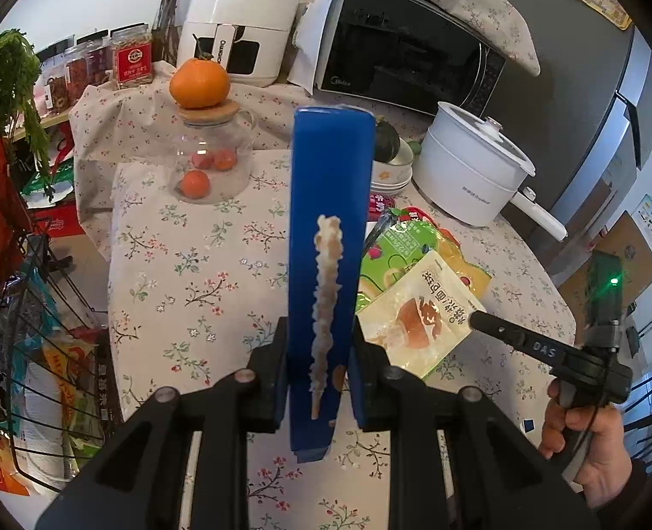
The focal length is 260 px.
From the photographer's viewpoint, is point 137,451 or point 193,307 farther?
point 193,307

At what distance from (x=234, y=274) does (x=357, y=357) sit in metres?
0.227

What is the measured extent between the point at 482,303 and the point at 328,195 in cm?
37.8

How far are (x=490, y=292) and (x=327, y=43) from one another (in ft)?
1.667

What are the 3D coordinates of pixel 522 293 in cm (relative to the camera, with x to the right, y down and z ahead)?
(37.6, 5.6, 40.0)

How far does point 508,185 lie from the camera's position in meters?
0.381

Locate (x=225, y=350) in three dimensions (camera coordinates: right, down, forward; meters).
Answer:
(-0.095, 0.082, 0.229)

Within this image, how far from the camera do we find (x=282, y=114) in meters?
0.463

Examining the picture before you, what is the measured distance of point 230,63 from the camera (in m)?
0.373

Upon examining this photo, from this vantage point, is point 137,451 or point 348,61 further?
point 348,61

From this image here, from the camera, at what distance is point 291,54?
45.5 centimetres

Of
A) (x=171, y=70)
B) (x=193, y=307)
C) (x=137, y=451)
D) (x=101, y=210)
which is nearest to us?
(x=137, y=451)

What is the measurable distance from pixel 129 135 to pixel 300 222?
0.549 meters

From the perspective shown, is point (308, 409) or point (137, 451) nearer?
point (137, 451)

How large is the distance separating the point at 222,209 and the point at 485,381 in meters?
0.420

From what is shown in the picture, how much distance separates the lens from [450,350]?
0.230 metres

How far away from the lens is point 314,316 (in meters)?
0.088

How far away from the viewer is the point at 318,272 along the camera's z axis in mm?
82

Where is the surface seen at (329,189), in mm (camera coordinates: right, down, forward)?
(1, -22, 74)

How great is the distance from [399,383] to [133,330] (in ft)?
0.838

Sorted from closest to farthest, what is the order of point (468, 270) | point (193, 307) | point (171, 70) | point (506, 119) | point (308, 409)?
point (308, 409), point (193, 307), point (468, 270), point (171, 70), point (506, 119)

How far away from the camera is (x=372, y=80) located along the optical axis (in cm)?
42.1

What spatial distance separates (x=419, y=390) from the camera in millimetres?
70
